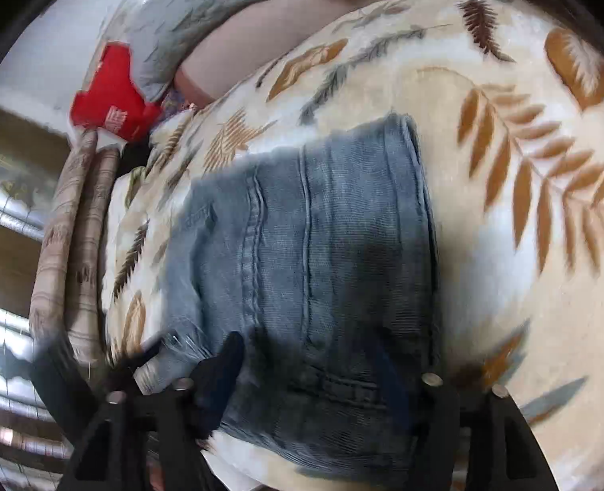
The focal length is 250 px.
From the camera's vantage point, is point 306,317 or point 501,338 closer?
point 501,338

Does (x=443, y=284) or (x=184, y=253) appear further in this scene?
(x=184, y=253)

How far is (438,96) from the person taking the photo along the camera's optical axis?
4.60 inches

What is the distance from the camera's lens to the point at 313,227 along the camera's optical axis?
0.464 feet

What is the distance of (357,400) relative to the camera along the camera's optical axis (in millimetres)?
97

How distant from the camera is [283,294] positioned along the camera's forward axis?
139 millimetres

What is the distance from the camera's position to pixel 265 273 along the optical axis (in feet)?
0.486

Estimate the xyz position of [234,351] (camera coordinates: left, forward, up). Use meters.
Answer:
(0.030, 0.098, -0.046)

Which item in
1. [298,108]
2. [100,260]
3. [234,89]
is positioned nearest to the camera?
[298,108]

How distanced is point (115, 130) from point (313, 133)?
82.8 cm

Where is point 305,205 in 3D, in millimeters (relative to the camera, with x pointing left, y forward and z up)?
(-2, 148, 24)

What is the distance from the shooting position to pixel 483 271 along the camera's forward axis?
3.39 inches

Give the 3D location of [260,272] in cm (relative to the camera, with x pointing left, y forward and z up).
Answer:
(2.6, 15.0, -1.7)

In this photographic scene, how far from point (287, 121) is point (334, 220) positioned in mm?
171

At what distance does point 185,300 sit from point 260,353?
0.082 metres

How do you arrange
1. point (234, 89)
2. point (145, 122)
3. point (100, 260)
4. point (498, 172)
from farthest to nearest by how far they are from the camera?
point (145, 122) > point (100, 260) > point (234, 89) > point (498, 172)

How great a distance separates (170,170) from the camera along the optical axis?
49.7 cm

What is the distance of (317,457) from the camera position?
9.1cm

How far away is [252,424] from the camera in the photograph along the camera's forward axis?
11.3 cm

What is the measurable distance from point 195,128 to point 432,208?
580 millimetres

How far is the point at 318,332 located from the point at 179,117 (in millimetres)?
764

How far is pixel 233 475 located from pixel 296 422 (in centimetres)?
12.3

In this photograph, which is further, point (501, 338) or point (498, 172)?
point (498, 172)
